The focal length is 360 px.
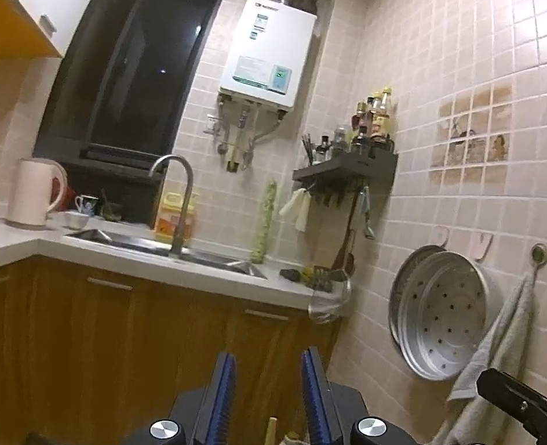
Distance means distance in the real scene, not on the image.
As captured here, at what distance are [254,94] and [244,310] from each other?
3.148ft

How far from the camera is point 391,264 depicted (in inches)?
38.97

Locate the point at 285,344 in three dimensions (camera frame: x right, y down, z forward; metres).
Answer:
(0.042, 0.404, 1.139)

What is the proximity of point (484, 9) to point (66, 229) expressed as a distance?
5.173 ft

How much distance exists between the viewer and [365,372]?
95.5 cm

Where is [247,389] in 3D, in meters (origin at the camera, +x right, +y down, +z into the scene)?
(-0.090, 0.564, 1.118)

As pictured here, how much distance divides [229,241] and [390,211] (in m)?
0.838

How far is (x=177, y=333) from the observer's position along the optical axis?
1.056m

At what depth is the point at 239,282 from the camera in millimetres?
1089

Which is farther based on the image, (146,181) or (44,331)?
(146,181)

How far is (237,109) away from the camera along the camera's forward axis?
5.301 ft

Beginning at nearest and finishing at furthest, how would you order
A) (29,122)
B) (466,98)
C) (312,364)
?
(312,364), (466,98), (29,122)

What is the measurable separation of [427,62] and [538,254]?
0.763 meters

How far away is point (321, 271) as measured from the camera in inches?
48.50

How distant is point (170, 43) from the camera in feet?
5.325

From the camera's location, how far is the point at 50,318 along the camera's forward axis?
95.4 cm

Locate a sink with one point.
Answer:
[178, 249]

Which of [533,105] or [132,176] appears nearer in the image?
[533,105]
